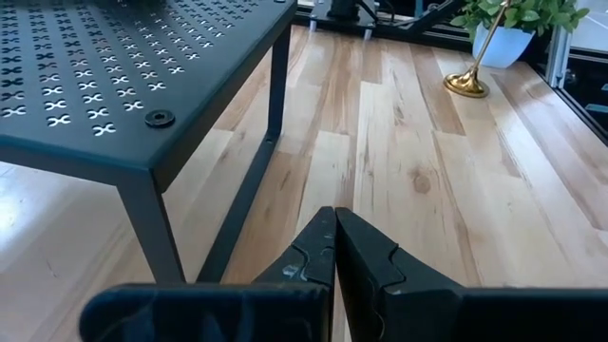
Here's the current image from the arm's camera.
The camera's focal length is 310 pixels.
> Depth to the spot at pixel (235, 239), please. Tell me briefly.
The z-distance from the camera to the spot at pixel (235, 239) is 232 millimeters.
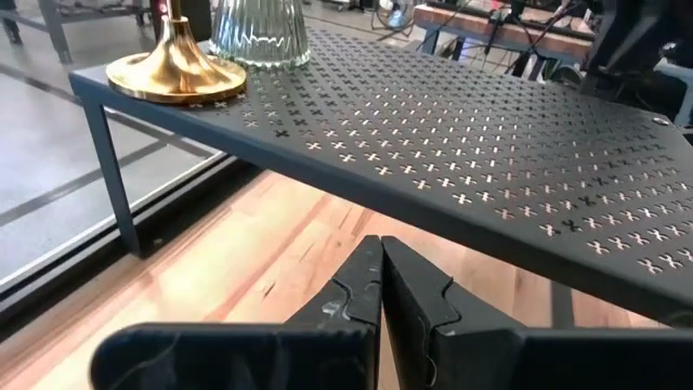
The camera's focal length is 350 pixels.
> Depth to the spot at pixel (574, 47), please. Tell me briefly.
The z-distance from the camera to the spot at pixel (574, 47) is 1327 millimeters.
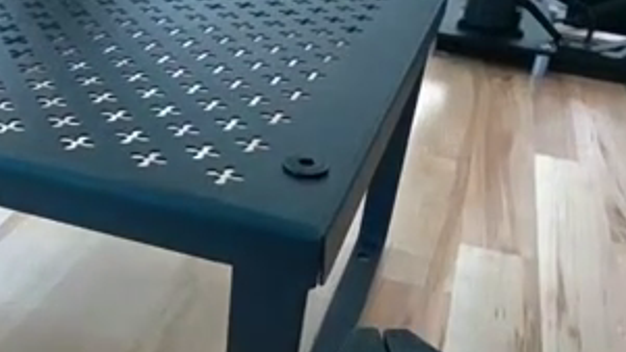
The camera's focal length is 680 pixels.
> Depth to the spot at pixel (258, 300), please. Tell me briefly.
The z-distance from the camera to the spot at pixel (258, 300) is 128 millimeters.
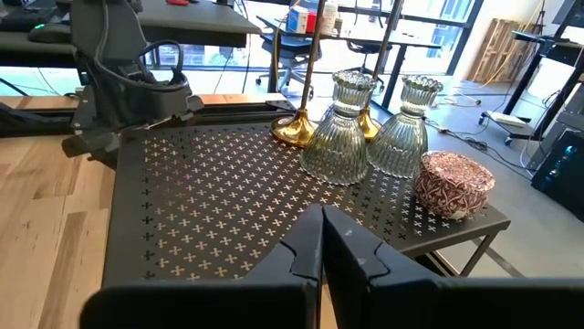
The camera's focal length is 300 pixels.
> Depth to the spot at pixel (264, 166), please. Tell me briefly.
The z-distance from the camera to the spot at pixel (264, 166) is 286 millimeters.
